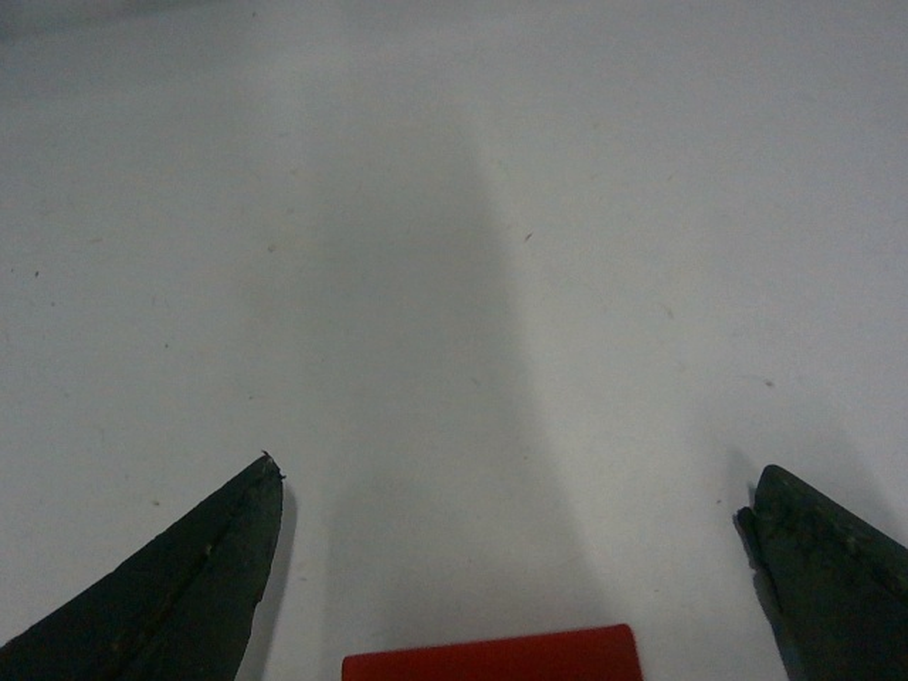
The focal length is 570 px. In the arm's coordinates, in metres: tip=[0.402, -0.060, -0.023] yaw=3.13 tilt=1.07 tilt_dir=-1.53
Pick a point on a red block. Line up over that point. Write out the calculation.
Red block: at (588, 653)
Going straight down, the gripper lands at: (517, 498)
Gap right in the picture ~ 0.009 m
Gap up in the picture ~ -0.027 m
Picture right, in the arm's axes = (cos(yaw), sin(yaw)) = (cos(3.13), sin(3.13)) = (-1.000, 0.012)
Picture up, in the arm's axes = (-sin(yaw), cos(yaw)) = (-0.012, -1.000)
Move = gap right * picture right + gap up * picture up = 0.009 * (-1.000, 0.012) + (-0.027) * (-0.012, -1.000) = (-0.009, 0.027) m
New position = tip + move = (0.402, -0.060) + (-0.009, 0.027) = (0.393, -0.033) m
Length of the move = sqrt((-0.009)**2 + 0.027**2) = 0.028 m
Lined up before the move (within 0.02 m)? 0.028 >= 0.02, so no
